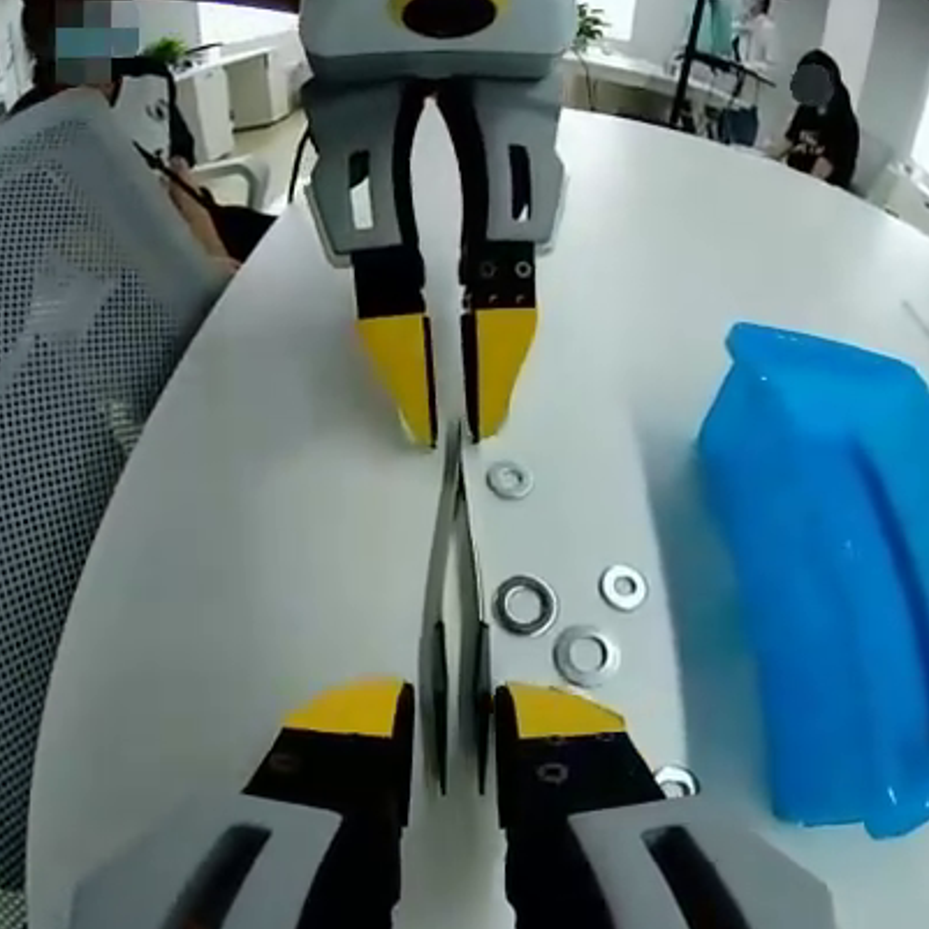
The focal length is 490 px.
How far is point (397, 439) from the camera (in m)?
0.178
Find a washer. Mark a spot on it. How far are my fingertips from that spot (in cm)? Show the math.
Where the fingertips would meet: pixel (475, 688), depth ≈ 12.5 cm
Washer: pixel (527, 626), depth ≈ 13.6 cm
Forward = object depth - fingertip depth = 13.6 - 12.5 = 1.1 cm
Right of the fingertips ≈ 1.5 cm
Down from the fingertips ≈ -1.5 cm
Distance = √(forward² + right² + down²) = √(1.1² + 1.5² + (-1.5)²) = 2.4 cm
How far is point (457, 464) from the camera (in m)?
0.172
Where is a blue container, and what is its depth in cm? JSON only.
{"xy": [851, 494], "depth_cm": 16.8}
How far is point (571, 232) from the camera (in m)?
0.293
